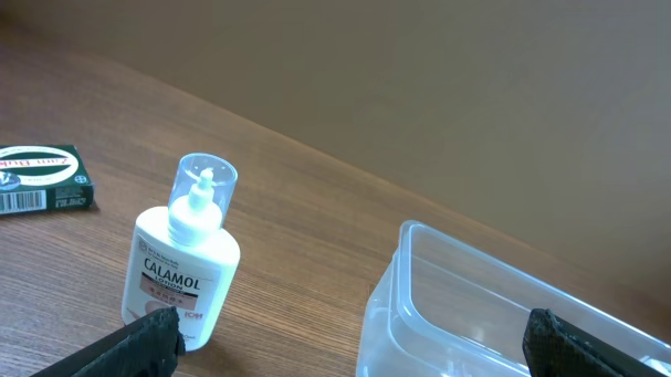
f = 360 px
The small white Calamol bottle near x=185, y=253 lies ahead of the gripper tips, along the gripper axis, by nine centimetres.
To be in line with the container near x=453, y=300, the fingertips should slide ten centimetres right.
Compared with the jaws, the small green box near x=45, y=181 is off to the left.
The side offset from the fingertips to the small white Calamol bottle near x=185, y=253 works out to nine centimetres left.
